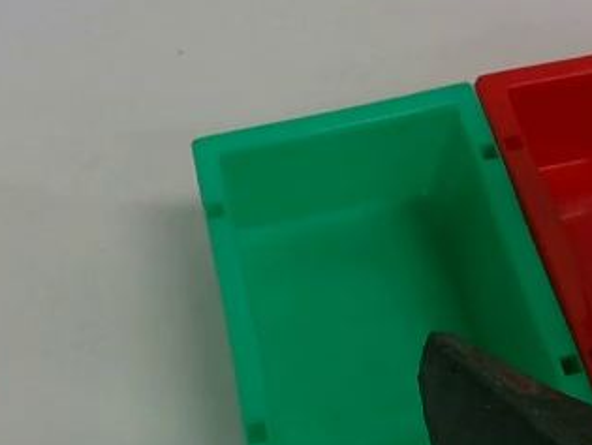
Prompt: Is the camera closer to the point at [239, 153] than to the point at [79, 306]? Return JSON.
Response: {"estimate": true}

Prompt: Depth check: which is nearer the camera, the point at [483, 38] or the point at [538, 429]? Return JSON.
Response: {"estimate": "point at [538, 429]"}

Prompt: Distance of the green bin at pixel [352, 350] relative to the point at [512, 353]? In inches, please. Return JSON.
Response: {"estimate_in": 3}

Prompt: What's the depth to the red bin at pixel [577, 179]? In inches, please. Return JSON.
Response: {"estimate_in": 15}

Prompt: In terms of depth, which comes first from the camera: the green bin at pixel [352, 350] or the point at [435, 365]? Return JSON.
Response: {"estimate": "point at [435, 365]"}

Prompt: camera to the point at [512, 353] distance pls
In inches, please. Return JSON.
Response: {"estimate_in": 12}

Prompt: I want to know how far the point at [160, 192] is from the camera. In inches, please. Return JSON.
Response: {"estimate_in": 15}

